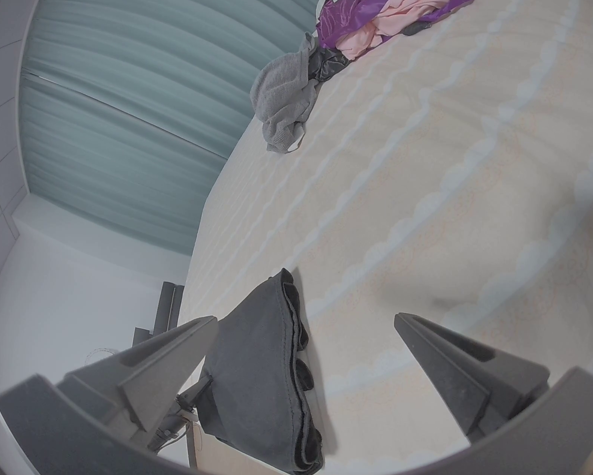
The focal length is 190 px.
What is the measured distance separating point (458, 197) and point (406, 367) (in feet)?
0.39

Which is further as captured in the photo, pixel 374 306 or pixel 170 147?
pixel 170 147

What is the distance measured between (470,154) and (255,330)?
0.28 m

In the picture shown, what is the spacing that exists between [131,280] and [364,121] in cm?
304.9

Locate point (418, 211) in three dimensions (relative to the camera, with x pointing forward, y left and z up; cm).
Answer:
(13.3, -9.3, 1.8)

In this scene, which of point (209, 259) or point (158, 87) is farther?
point (158, 87)

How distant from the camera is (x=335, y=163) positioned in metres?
0.23

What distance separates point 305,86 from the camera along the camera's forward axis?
352mm

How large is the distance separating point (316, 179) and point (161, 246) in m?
2.80

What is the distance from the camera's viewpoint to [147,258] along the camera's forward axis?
7.096 ft

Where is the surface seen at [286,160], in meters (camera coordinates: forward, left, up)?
(0.370, 0.021, 0.154)

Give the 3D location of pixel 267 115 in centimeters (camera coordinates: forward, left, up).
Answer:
(33.9, 5.8, 23.9)

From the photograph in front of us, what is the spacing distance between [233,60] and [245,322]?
158.1cm

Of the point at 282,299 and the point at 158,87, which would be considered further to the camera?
the point at 158,87

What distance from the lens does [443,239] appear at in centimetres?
11.2

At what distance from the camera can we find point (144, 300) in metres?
2.15

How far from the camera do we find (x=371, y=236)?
6.47 inches

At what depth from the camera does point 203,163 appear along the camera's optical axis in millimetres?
1592

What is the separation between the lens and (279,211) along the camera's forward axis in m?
0.32

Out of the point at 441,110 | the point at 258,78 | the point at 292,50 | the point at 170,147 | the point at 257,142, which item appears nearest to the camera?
the point at 441,110

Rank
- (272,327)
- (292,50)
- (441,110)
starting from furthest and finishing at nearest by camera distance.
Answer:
1. (292,50)
2. (272,327)
3. (441,110)

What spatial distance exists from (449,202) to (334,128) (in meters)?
0.21

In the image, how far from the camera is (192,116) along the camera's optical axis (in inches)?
49.53
